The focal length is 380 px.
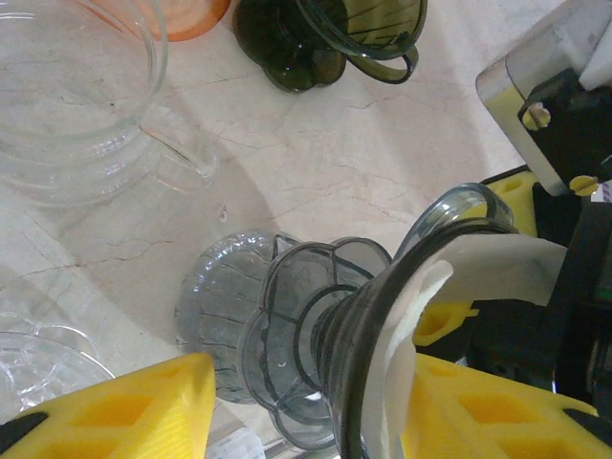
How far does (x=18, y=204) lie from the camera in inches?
7.54

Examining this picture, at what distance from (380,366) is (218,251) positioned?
16.7 centimetres

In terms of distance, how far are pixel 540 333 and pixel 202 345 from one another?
0.573 ft

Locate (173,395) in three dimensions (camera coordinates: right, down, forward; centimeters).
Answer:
(-2.3, 3.0, 6.8)

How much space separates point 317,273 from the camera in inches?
6.57

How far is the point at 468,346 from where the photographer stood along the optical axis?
0.334 feet

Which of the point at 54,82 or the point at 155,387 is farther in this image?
the point at 54,82

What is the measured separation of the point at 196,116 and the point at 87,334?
5.70 inches

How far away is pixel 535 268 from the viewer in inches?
4.26

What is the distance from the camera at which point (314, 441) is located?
0.549 feet

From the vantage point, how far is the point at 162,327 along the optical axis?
226mm

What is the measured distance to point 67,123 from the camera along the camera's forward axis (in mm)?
203

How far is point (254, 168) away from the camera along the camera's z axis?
0.261 m

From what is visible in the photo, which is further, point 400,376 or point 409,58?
point 409,58

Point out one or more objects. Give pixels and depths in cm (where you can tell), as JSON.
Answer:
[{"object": "dripper", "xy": [316, 355]}, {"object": "filter", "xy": [478, 273], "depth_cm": 10.7}]

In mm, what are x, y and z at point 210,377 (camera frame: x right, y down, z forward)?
(-21, 35, 89)

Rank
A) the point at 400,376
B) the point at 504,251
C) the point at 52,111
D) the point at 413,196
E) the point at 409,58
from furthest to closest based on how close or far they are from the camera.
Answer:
the point at 413,196 > the point at 409,58 > the point at 52,111 > the point at 504,251 > the point at 400,376

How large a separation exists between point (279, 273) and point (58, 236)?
128 mm
